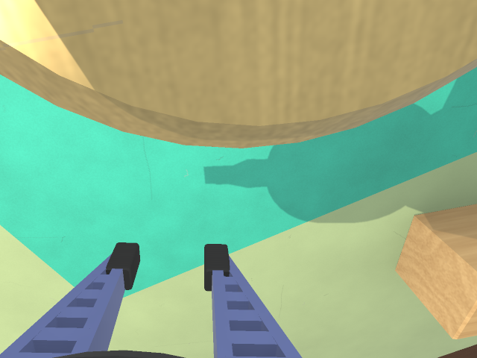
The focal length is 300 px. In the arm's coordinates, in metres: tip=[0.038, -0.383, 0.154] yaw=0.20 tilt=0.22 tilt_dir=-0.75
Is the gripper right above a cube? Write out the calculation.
Cube: pixel (462, 267)
Spot straight below the gripper: (167, 163)
Gap right in the picture ≈ 0.170 m
Gap up in the picture ≈ -0.055 m
Picture right, in the arm's axes = (cos(yaw), sin(yaw)) = (cos(0.20), sin(0.20)) = (0.980, 0.199)
Picture up, in the arm's axes = (-sin(yaw), cos(yaw)) = (-0.199, 0.980)
Move = gap right × picture right + gap up × picture up = 0.170 × (0.980, 0.199) + (-0.055) × (-0.199, 0.980) = (0.178, -0.020) m
New position = tip + move = (0.038, -0.383) + (0.178, -0.020) = (0.216, -0.403) m
Distance to move = √(0.178² + (-0.020)²) = 0.179 m
Lined up (within 0.02 m)? 0.179 ≥ 0.02, so no
